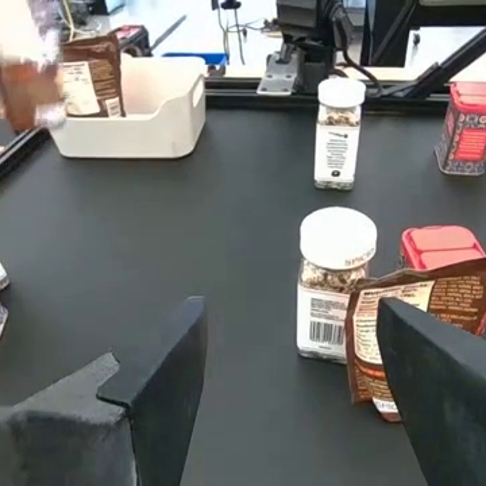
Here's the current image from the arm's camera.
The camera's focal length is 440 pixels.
Question: Keeping the camera still, which direction would the jar have to move to be centred left-to-right in the image? Answer left or right.
Answer: left

Question: Assuming the fingertips can cover 8.2 inches in a straight line, is the brown pouch close enough for them to reach?
Answer: yes

Question: Does the gripper undershoot the jar with its fingertips when it advances 10 inches in its pointing direction?
Answer: no

